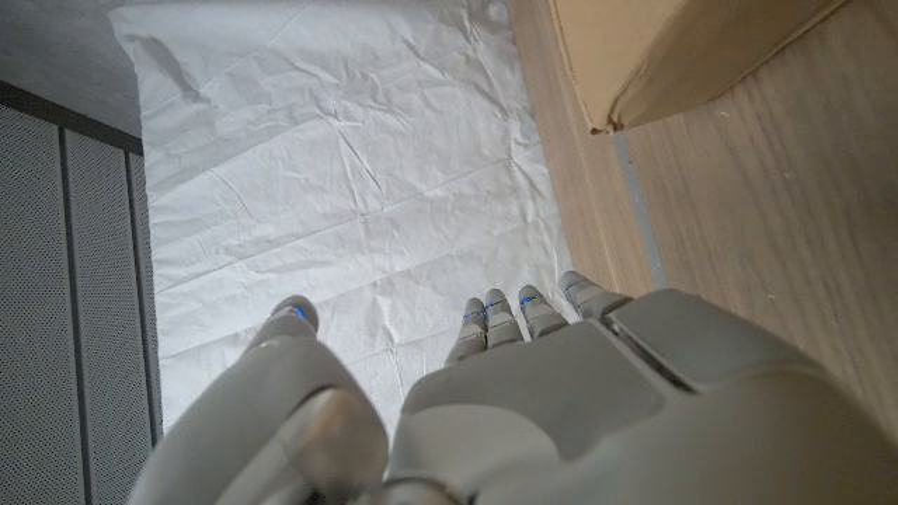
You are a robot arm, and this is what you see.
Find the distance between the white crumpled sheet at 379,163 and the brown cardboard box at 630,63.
0.529 meters.
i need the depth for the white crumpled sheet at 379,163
0.584 meters.
